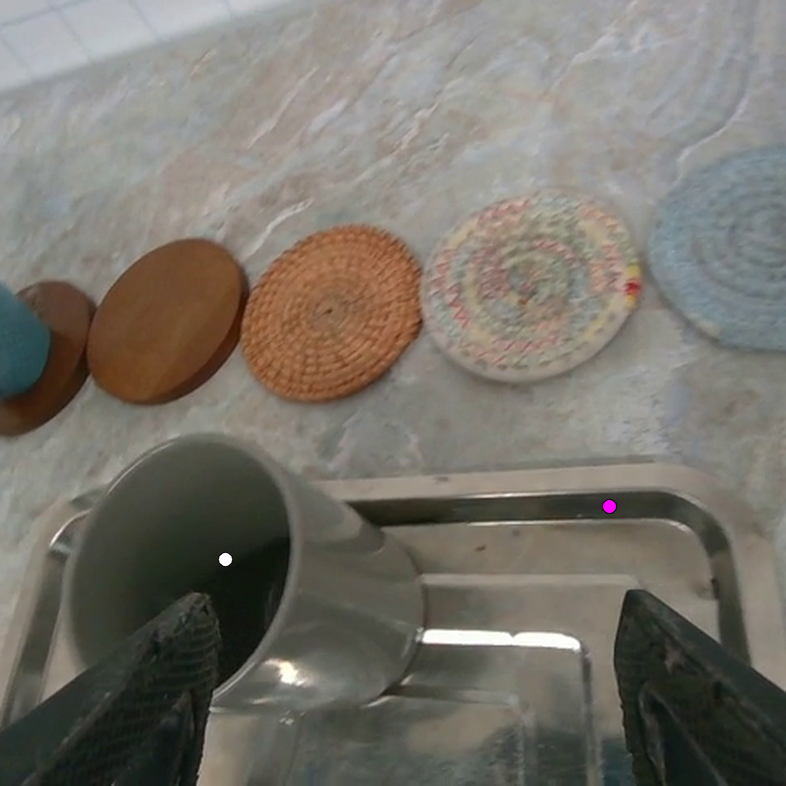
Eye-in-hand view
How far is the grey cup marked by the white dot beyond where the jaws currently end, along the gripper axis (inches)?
4.7 in.

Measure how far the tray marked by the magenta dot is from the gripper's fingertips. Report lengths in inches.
7.1 in.

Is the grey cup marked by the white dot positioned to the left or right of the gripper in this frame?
Left.

